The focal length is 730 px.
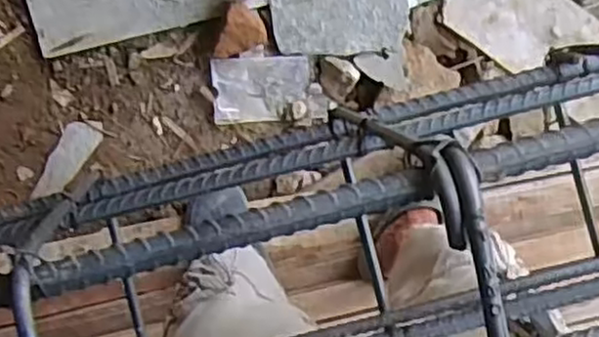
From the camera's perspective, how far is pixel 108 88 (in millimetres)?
1294

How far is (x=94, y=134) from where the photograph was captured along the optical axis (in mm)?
1307

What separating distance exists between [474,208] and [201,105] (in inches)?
42.78

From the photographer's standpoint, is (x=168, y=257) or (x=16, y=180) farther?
(x=16, y=180)

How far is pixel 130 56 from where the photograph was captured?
128.8cm

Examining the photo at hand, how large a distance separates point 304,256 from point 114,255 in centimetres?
101.5

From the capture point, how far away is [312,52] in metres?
1.297

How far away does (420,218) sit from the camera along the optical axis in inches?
47.81

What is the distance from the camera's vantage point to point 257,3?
1277mm

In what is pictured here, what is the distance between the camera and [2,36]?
4.132 feet

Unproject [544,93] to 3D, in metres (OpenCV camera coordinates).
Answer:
(0.122, -0.038, 0.373)

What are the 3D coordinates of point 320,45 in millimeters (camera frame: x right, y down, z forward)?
(35, -219, 1295)

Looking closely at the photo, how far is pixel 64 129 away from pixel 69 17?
0.202 m

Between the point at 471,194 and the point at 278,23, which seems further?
the point at 278,23

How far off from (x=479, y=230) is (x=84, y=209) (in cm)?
19.1

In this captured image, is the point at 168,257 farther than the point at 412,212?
No

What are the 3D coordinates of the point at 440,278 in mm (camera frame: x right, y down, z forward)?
(136, 108, 721)

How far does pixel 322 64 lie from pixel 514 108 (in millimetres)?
959

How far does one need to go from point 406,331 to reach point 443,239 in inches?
12.39

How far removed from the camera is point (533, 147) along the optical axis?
0.916ft

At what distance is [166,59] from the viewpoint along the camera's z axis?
4.254ft
